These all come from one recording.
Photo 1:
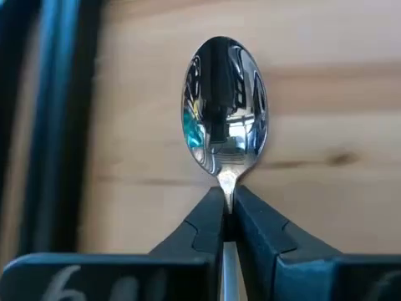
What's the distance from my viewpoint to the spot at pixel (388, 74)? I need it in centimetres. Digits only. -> 9.9
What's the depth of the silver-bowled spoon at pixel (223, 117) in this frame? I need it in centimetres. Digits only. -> 10.4
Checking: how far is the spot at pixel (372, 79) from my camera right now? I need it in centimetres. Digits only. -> 10.0
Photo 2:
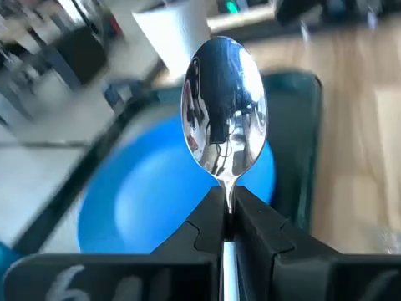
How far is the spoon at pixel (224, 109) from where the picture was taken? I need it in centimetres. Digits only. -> 10.4
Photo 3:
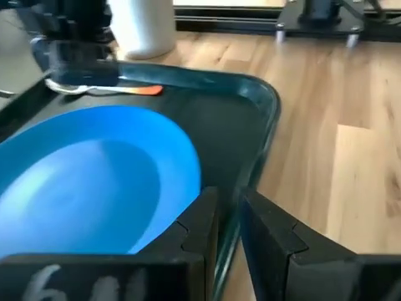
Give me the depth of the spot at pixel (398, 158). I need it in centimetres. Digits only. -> 25.5
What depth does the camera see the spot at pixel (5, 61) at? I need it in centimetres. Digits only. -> 273.1
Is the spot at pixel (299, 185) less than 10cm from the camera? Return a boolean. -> False
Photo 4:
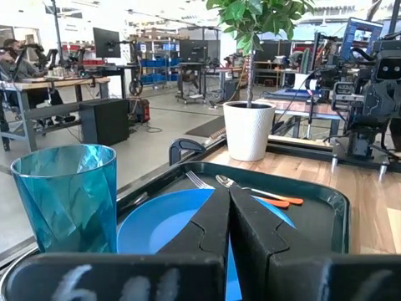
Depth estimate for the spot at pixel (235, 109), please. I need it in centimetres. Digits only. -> 65.9
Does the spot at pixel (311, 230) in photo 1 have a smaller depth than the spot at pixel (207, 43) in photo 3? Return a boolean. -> True
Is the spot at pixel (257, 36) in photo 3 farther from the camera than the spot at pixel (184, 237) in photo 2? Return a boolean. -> True
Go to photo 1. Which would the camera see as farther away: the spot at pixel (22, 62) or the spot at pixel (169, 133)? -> spot at pixel (22, 62)
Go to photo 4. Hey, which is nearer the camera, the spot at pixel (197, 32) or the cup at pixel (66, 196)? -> cup at pixel (66, 196)
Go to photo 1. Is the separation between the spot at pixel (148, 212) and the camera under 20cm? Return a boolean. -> True
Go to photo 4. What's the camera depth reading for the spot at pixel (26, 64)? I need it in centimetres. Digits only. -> 334.1
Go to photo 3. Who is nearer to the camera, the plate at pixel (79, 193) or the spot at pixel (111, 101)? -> plate at pixel (79, 193)
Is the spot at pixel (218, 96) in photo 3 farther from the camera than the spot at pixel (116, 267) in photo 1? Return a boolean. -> True
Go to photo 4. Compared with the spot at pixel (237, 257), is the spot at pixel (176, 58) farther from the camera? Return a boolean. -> True
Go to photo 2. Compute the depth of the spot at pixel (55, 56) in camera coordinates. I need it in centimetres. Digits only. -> 317.5
